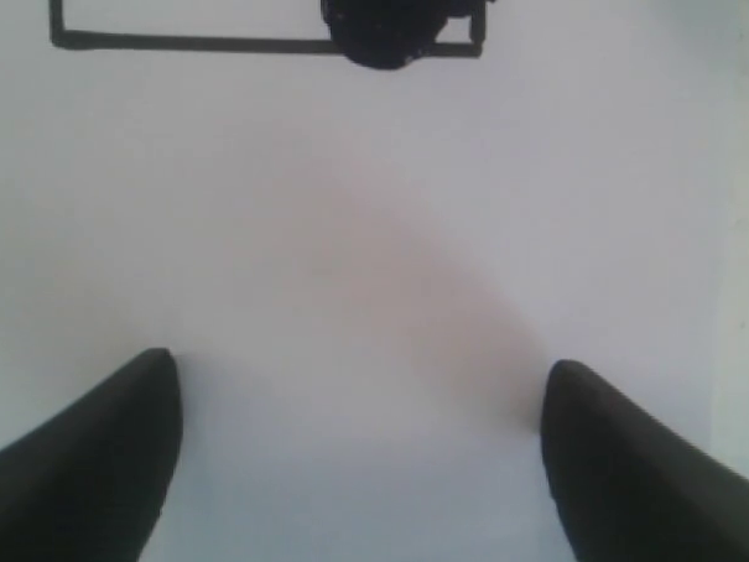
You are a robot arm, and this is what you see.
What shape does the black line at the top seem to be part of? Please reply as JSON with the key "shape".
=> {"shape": "rectangle"}
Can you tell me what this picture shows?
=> It's a blurry close-up of a pale, whitish surface with part of a black outline and a dark blob at the top, and two dark gripper fingertips reaching in from the bottom corners.
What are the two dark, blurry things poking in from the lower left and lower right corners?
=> They look like the fingertips of the gripper that's carrying the camera.
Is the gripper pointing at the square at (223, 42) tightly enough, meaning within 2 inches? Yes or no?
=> No
